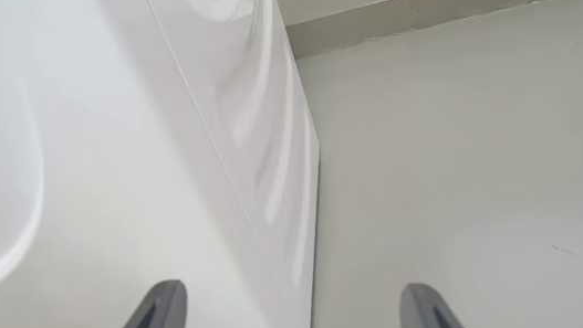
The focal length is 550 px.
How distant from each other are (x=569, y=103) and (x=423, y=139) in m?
0.186

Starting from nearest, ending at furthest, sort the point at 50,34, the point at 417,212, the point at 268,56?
the point at 50,34 → the point at 268,56 → the point at 417,212

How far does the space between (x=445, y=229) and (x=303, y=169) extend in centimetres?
17.6

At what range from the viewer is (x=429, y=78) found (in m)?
0.839

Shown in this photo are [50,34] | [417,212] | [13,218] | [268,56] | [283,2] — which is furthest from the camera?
[283,2]

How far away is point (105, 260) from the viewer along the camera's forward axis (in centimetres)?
39.0

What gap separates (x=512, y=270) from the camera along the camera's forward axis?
1.805ft

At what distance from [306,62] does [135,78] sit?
72.5 cm

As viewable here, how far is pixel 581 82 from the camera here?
734 millimetres

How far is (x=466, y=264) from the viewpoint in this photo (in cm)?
57.2

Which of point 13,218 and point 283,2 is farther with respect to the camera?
point 283,2

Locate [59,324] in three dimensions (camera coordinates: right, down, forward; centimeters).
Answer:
(-20.1, 13.8, 45.1)

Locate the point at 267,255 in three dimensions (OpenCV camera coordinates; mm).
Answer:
(-21, 78, 450)

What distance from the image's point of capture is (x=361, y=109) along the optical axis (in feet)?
2.744

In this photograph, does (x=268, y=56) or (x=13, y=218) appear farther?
(x=268, y=56)

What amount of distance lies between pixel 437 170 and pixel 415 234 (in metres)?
0.108

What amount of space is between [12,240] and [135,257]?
9.6 centimetres

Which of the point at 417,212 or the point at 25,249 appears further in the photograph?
the point at 417,212

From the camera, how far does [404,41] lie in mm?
943

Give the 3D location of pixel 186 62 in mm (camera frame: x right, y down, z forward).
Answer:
(-67, -63, 347)

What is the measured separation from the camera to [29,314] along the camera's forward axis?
1.455 feet

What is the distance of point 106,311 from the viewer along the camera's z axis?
1.431 feet

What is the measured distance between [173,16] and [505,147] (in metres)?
0.487
